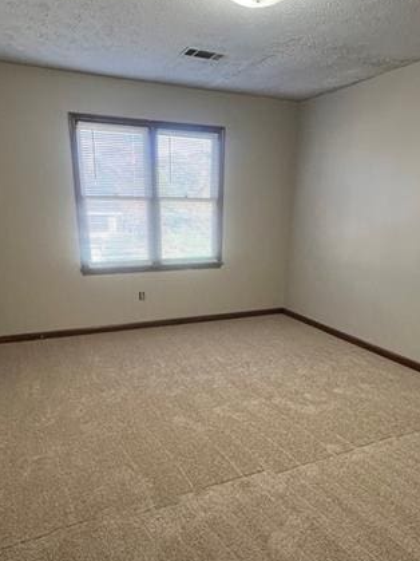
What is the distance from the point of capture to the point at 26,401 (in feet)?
9.53

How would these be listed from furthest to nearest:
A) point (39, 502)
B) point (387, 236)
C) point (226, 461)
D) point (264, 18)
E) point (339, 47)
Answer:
point (387, 236), point (339, 47), point (264, 18), point (226, 461), point (39, 502)

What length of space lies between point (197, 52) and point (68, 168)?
1596 millimetres

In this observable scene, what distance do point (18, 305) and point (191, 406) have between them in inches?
92.0

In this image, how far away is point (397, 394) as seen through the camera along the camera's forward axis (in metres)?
3.13

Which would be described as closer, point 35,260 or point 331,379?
point 331,379

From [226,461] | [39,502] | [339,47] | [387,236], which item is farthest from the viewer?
[387,236]

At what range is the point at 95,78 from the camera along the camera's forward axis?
4.23 m

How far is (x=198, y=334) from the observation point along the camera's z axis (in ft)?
15.0

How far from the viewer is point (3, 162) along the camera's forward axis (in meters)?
3.99

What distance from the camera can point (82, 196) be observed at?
14.1 ft

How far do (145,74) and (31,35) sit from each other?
1161 millimetres

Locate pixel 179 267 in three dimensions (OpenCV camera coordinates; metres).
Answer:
(-0.35, -0.09, 4.82)

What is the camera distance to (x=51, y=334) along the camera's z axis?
170 inches

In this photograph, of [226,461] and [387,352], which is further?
[387,352]

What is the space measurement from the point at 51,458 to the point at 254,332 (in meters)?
2.85

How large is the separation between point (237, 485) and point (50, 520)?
3.07 ft

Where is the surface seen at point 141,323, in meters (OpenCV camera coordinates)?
(-0.80, 0.55, 4.71)

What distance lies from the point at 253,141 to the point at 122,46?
1.96 m

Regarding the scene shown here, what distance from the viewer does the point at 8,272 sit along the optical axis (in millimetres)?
4103

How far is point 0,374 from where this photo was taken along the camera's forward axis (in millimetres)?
3376

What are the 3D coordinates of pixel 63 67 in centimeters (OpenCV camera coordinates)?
(-132, -184, 402)

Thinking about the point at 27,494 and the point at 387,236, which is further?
the point at 387,236
